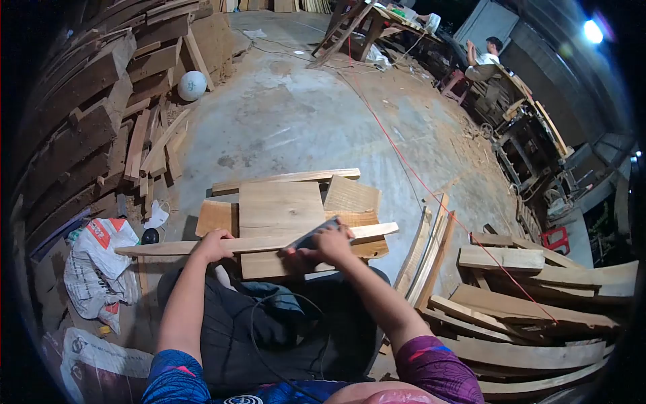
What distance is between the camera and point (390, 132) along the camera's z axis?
125.0 centimetres

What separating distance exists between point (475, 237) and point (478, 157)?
0.99 meters

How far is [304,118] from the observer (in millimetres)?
1100

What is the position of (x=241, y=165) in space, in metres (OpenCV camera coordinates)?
(-0.383, -0.173, 0.845)

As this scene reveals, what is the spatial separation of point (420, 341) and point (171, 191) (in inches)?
38.22

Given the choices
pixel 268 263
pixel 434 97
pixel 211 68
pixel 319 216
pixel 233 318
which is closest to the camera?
pixel 233 318

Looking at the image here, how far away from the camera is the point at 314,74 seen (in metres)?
1.37

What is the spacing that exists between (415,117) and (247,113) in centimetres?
124.8

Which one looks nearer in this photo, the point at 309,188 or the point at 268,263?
the point at 268,263

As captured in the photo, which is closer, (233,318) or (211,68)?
(233,318)

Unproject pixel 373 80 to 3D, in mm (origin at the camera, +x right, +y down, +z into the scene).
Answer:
(391, -1106, 1573)

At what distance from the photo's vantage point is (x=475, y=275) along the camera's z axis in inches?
35.37

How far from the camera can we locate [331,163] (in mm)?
1003

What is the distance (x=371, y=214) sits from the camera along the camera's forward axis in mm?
822

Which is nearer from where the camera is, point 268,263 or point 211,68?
point 268,263

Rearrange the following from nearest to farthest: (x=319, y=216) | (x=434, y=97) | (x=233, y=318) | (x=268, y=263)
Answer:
1. (x=233, y=318)
2. (x=268, y=263)
3. (x=319, y=216)
4. (x=434, y=97)

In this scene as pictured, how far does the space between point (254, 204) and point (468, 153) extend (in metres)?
1.84

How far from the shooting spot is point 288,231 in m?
0.65

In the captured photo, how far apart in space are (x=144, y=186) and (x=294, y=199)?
643 millimetres

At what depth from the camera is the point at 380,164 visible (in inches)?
43.41

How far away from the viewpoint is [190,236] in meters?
0.67

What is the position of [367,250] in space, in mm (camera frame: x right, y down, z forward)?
(142, 166, 745)

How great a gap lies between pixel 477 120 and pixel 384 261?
2804 millimetres
